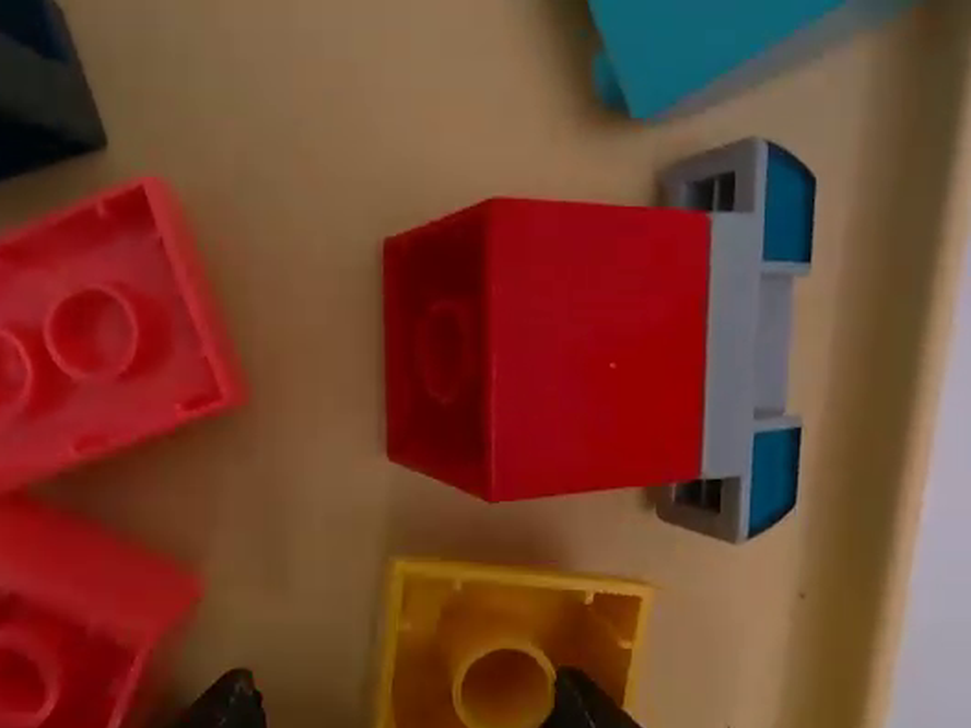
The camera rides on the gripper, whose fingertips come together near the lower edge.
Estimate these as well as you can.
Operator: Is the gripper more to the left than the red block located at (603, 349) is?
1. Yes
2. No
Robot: 1
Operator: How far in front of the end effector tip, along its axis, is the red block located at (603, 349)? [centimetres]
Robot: 0.7cm
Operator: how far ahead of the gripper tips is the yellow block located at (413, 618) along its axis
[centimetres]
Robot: 1.0cm
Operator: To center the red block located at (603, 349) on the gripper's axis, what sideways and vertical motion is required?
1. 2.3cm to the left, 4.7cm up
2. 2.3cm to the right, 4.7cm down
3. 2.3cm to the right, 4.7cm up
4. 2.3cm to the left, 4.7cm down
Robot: 3
